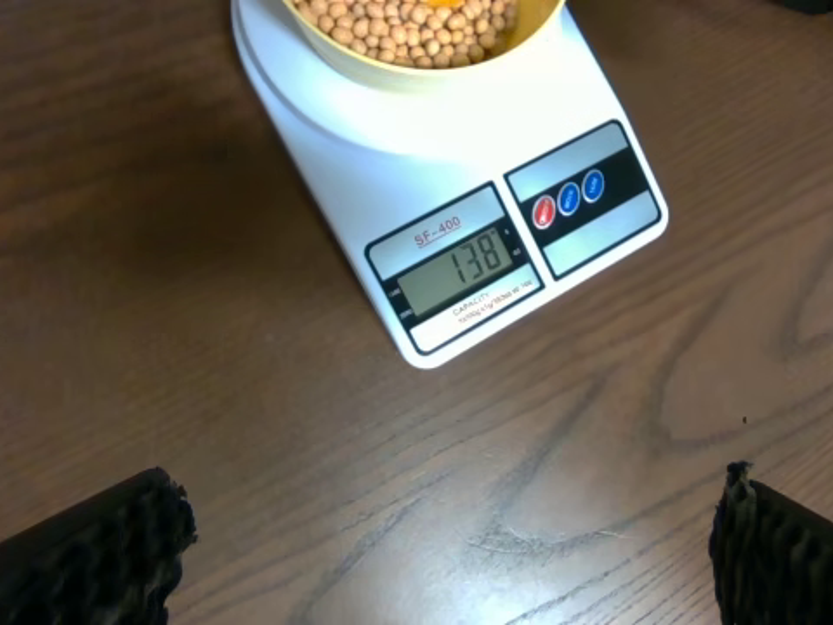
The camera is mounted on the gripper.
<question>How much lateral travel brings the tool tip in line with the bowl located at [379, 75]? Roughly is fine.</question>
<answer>3 cm to the left.</answer>
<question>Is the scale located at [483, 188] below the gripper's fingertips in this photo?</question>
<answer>No.</answer>
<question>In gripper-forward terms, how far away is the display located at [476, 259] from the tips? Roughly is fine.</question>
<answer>Roughly 17 cm ahead of the tips.</answer>
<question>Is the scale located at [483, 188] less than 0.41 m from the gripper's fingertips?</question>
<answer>Yes.</answer>
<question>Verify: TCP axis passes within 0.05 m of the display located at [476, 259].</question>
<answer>Yes.</answer>
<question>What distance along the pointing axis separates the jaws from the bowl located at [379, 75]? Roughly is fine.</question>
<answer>15 cm ahead.</answer>
